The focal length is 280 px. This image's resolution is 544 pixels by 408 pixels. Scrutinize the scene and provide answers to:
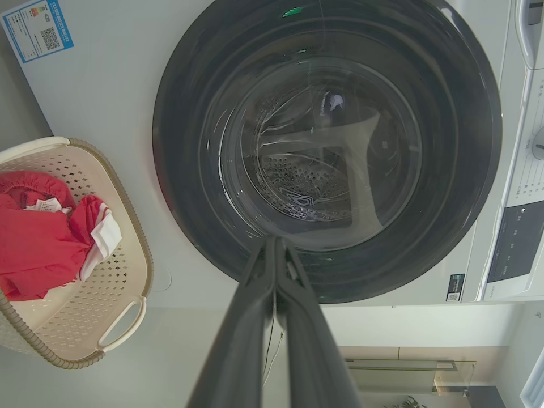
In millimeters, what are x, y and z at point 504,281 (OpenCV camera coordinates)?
(346, 115, 398)

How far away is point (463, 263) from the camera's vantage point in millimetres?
389

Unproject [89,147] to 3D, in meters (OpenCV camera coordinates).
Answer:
(-0.219, -0.068, 0.334)

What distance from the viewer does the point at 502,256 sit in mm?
378

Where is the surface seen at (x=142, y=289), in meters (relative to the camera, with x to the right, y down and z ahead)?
(-0.194, 0.129, 0.423)

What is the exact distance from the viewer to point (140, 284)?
0.43m

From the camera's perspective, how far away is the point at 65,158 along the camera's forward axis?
0.34 meters

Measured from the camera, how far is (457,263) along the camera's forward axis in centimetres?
39.0

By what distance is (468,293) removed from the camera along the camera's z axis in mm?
412

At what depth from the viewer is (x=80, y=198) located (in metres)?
0.37

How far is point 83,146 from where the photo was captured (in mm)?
327

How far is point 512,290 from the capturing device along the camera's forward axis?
40.5 centimetres
